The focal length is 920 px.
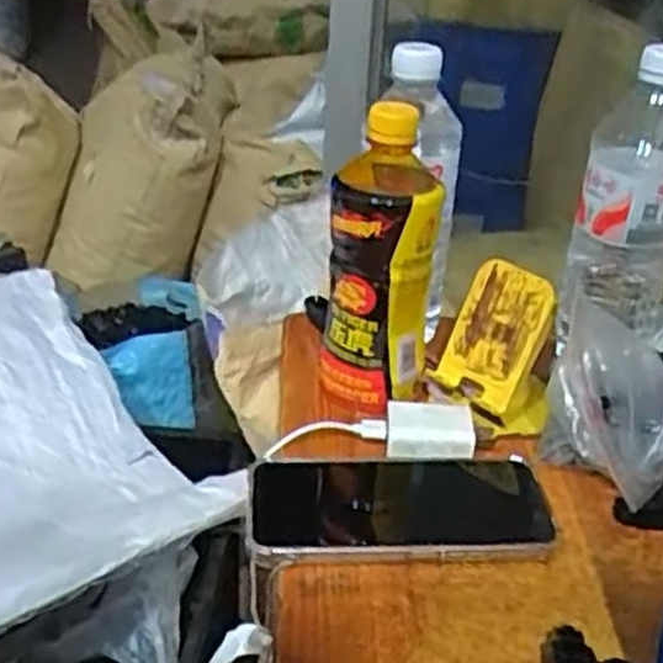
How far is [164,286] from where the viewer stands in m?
1.194

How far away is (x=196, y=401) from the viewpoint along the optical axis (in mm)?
1136

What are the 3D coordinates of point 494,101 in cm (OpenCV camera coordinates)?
(32.8, -46.0, 187.3)

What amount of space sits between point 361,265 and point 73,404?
51.2cm

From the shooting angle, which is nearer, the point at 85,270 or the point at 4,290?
the point at 4,290

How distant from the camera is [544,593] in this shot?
0.470 m

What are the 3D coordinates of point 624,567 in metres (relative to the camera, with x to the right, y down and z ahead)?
(0.158, 0.127, 0.490)

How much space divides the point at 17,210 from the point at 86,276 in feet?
0.501

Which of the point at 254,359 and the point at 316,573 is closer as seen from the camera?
the point at 316,573

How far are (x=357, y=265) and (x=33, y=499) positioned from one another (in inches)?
18.01

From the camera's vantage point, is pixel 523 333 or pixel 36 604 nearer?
pixel 523 333

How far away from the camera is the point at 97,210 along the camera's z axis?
146.6 centimetres

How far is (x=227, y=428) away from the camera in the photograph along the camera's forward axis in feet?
3.832

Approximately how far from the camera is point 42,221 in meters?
1.441

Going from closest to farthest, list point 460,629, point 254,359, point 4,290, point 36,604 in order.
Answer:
1. point 460,629
2. point 36,604
3. point 254,359
4. point 4,290

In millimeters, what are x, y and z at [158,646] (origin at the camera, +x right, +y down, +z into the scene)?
(-154, 279, 810)

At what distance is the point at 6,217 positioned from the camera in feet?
4.604

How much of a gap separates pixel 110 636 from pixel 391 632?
1.502 feet

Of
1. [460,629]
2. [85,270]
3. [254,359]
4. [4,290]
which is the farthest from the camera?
[85,270]

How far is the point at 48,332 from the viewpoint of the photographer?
1.016m

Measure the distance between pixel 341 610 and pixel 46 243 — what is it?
3.800ft

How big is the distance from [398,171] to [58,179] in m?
0.978

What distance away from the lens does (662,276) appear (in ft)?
2.055
